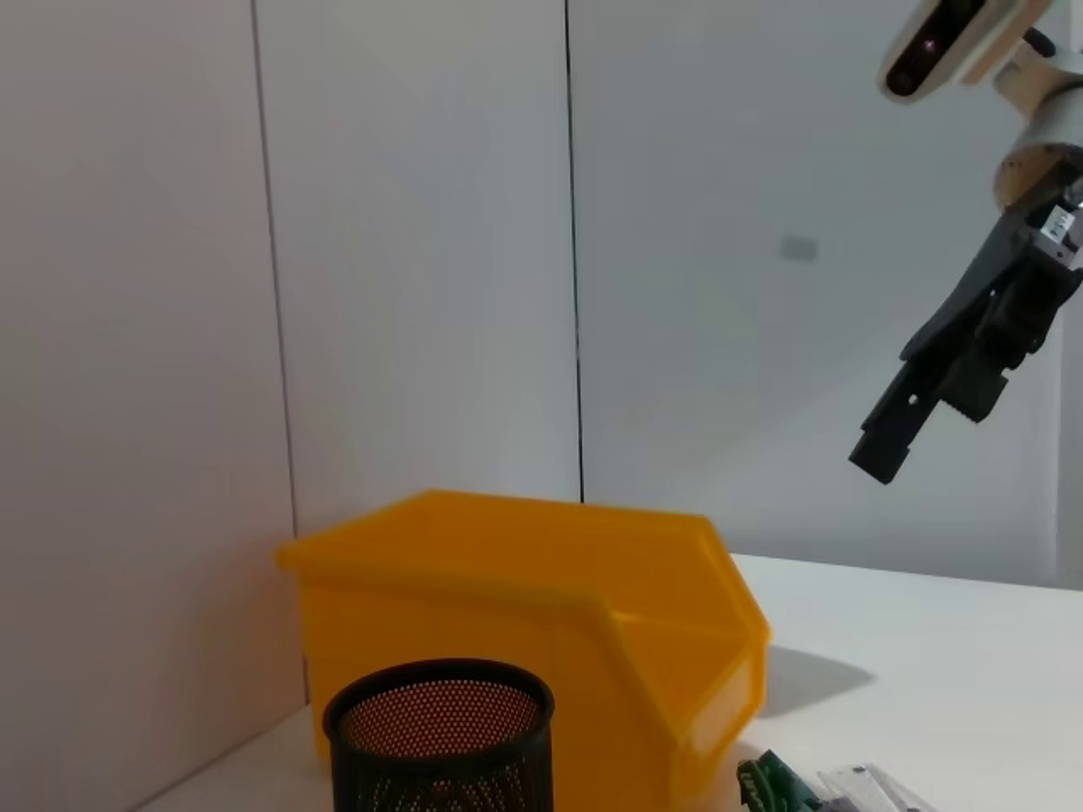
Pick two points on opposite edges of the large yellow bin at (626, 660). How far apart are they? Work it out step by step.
Real span ≈ 23.6 cm
Edges: (303, 632), (764, 677)
Span in pixels = √((764 - 303)² + (677 - 632)²) = 463 px
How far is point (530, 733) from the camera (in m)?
0.350
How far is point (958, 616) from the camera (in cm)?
72.8
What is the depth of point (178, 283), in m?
0.514
